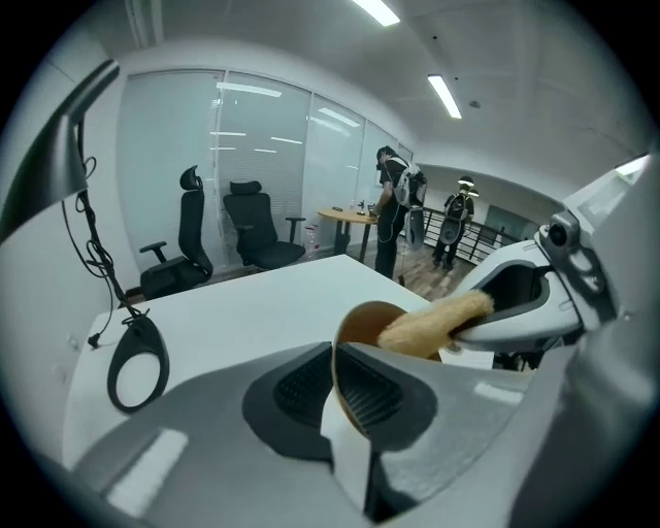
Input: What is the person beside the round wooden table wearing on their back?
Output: A backpack is on the back of the person beside the round wooden table.
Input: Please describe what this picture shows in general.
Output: The picture is a fisheye view of an office-like room in which a gripper is at a white table, with chairs, glass panels and two people in the background.
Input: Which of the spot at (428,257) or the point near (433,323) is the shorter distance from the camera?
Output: The point near (433,323).
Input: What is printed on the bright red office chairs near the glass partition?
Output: The office chairs are black, not red.
